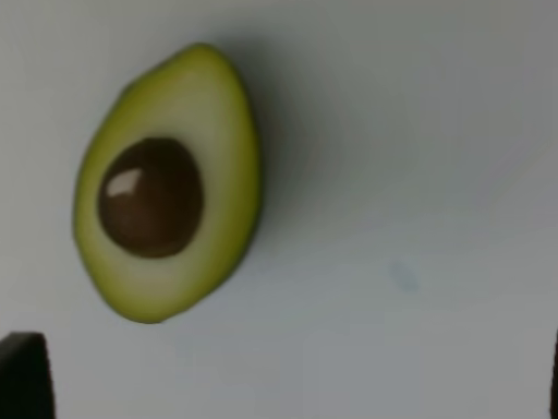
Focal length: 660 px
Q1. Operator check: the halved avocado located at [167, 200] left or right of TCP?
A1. left

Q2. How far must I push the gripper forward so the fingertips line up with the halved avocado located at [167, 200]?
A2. 8.7 centimetres

